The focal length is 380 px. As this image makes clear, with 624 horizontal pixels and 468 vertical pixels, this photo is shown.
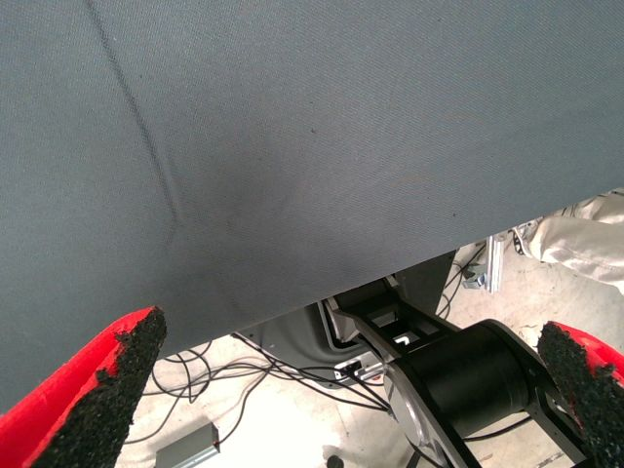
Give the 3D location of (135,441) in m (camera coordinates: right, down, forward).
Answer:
(-0.567, 0.628, 1.159)

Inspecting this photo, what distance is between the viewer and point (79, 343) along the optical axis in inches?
6.82

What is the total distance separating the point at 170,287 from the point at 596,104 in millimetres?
252

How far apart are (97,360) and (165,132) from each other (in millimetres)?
106

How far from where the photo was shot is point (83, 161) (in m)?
0.149

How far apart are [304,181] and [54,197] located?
104 millimetres

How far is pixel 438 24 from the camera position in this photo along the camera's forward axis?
0.565ft

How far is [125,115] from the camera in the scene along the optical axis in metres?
0.147

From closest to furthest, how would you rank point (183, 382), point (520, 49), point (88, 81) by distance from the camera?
point (88, 81) → point (520, 49) → point (183, 382)

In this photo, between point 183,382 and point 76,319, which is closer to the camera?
point 76,319

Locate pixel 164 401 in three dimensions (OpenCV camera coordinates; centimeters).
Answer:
(-46.9, 49.6, 114.3)

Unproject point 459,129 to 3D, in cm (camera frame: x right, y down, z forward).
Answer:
(7.3, -5.6, 19.5)

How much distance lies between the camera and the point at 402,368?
489mm

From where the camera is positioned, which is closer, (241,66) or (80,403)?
(80,403)

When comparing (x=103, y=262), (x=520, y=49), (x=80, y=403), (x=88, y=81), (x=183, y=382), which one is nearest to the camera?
(x=80, y=403)

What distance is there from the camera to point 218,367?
115.8 cm

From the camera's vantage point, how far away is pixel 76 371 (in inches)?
2.77

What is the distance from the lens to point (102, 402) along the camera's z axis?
0.070 metres

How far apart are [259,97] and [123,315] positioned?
117mm

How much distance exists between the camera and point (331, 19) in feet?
0.517

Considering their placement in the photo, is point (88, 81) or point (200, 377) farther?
point (200, 377)

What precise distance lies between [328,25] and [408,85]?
0.152 ft

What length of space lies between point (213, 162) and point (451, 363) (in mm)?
427
